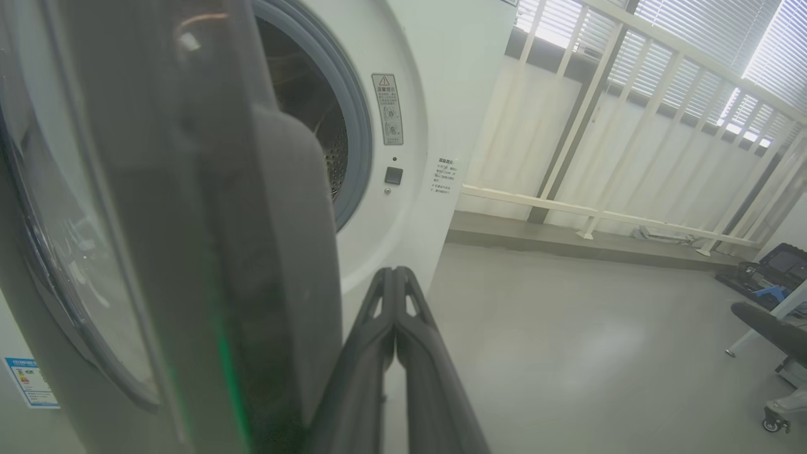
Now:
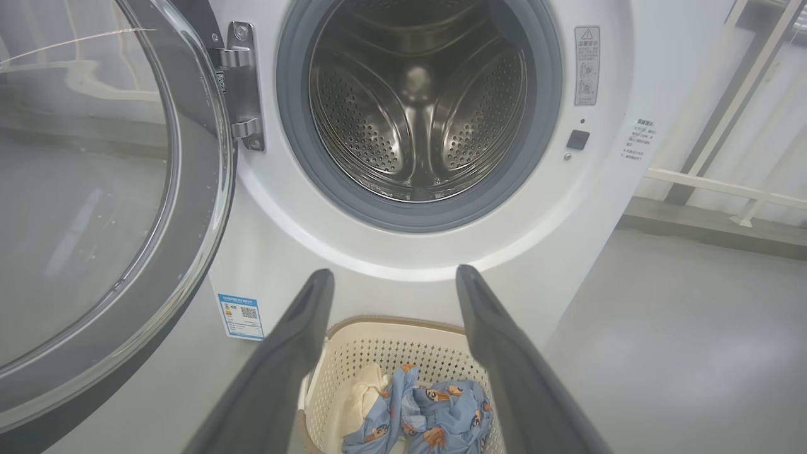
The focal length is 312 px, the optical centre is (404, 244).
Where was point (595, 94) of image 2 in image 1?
[401, 135]
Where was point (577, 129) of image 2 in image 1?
[391, 166]
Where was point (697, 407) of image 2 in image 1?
[547, 405]
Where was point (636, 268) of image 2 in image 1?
[502, 282]
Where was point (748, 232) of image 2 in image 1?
[591, 244]
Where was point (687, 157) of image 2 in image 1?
[540, 184]
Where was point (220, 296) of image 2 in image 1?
[9, 361]
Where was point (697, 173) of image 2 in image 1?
[547, 197]
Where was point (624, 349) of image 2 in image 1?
[487, 360]
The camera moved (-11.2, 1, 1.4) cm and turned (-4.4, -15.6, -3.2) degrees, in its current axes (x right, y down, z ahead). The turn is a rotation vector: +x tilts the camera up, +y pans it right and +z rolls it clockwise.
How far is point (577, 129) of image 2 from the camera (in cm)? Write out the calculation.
Same point in image 1: (391, 166)
Lens distortion: small
Without the rotation = (391, 166) rotated by (4.4, 15.6, 3.2) degrees = (483, 139)
Parallax in x = 483 - 577 = -94 px
Pixels from centre = 483 - 404 = 79 px
Depth = (focal length * move right - pixels from centre * move ahead) / parallax = (312 * (-11.2) - 79 * 1.4) / (-94) = (-3494.4 - 110.6) / (-94) = -3605 / (-94) = 38.4 cm
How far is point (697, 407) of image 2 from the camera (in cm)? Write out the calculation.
Same point in image 1: (547, 405)
Lens distortion: too large to triangulate
Depth: about 62.7 cm
